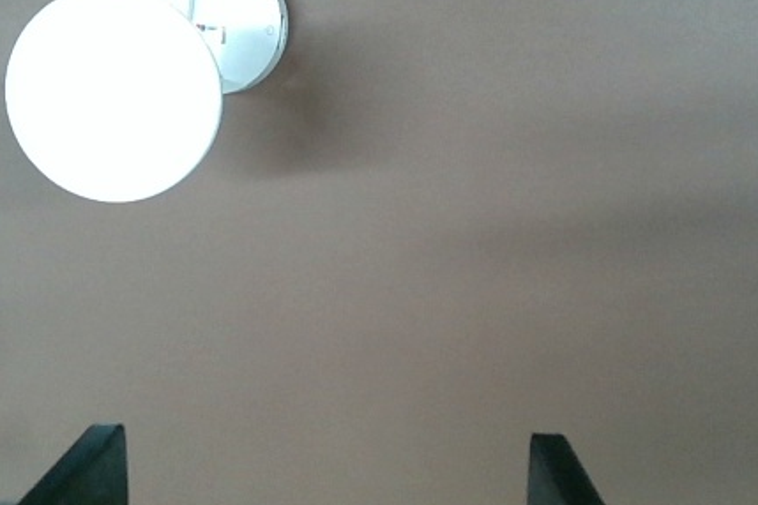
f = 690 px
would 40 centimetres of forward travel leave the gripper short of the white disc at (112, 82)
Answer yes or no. No
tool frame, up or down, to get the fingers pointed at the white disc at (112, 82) Up
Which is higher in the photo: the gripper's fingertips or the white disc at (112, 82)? The white disc at (112, 82)
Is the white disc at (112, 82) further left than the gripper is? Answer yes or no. Yes
